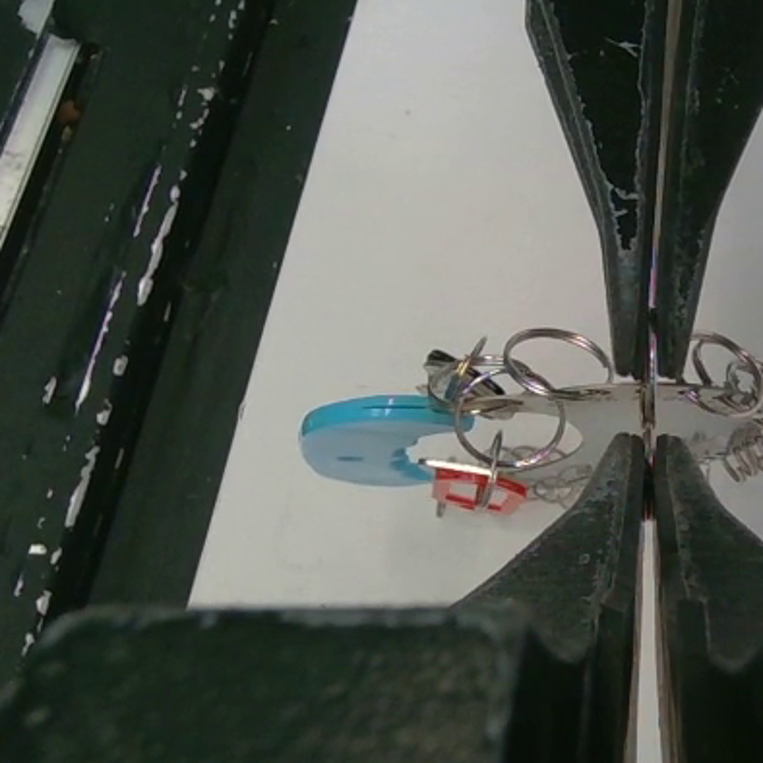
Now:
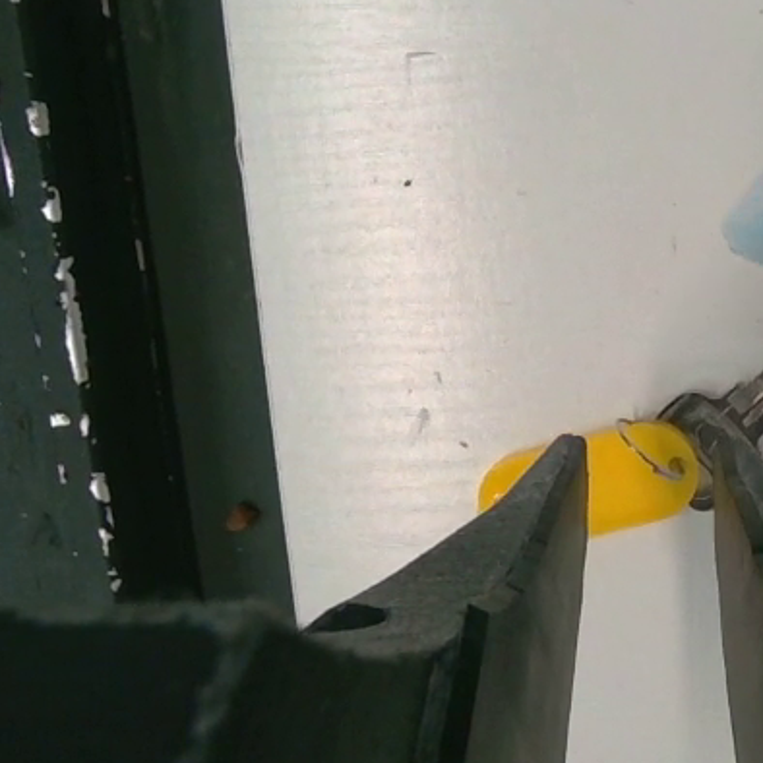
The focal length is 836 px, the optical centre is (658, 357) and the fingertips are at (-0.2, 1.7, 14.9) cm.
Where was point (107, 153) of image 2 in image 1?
[137, 395]
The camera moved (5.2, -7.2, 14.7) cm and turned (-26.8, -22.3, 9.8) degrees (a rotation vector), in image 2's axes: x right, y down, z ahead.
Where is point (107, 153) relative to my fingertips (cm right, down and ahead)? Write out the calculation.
Same point in image 1: (137, 395)
Lens distortion: small
Corrected for the turn = (137, 395) rotated by (26.8, 22.3, -9.8) degrees = (480, 62)
Parallax in x = 480 - 107 = 373 px
Pixels from centre = 480 - 658 = -178 px
Depth = (focal length * move right - pixels from centre * move ahead) / parallax = (836 * 5.2 - (-178) * 14.7) / 373 = (4347.2 - (-2616.6)) / 373 = 6963.8 / 373 = 18.7 cm
Right of the camera: about -12.5 cm
Down from the camera: about -4.6 cm
From the fingertips = (right, down, depth) - fingertips = (-12.5, -4.6, 18.7) - (-0.2, 1.7, 14.9) = (-12.3, -6.3, 3.8) cm
If I closed now, would that point be between the fingertips? no
